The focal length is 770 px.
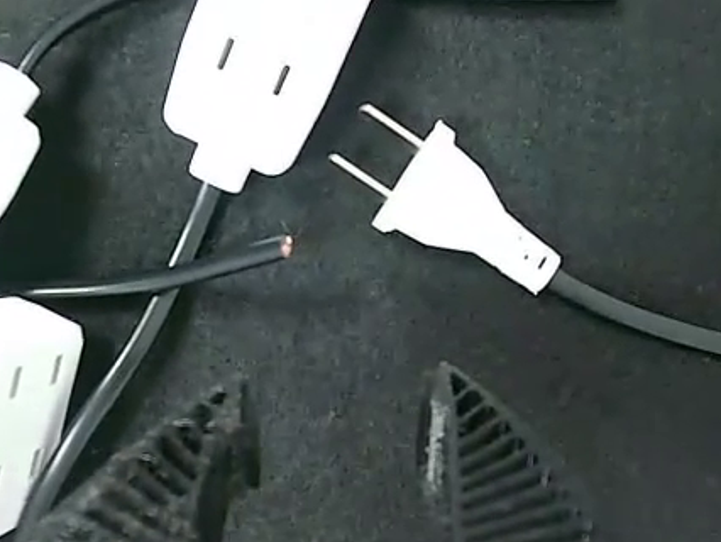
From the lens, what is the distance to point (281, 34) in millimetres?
147

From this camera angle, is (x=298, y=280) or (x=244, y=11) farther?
(x=298, y=280)

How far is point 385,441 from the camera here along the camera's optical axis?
0.168 m

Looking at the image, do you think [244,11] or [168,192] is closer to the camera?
[244,11]

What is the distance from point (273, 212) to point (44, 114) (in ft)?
0.182

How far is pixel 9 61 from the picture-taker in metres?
0.169

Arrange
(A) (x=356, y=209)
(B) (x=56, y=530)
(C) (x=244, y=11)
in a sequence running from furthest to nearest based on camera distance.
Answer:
(A) (x=356, y=209) → (C) (x=244, y=11) → (B) (x=56, y=530)

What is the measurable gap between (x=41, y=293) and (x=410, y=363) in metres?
0.081

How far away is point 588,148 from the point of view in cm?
16.6

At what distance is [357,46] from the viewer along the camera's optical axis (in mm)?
167

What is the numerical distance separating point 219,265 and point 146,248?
0.025 metres

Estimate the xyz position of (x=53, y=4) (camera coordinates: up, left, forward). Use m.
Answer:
(0.059, 0.068, 0.169)

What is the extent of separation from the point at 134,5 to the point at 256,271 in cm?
6.4

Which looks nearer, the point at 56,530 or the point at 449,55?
the point at 56,530

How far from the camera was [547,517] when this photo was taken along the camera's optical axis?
9.7 cm

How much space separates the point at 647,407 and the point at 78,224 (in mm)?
130

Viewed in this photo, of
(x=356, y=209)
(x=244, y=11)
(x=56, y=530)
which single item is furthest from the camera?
(x=356, y=209)

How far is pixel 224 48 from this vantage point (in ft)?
0.489

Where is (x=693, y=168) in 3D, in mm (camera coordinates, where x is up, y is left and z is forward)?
(21, -69, 165)

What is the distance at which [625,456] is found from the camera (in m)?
0.166

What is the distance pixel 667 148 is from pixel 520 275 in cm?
4.0

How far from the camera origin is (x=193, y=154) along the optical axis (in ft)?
0.552

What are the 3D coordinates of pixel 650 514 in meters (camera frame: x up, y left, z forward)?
(-0.052, -0.062, 0.166)
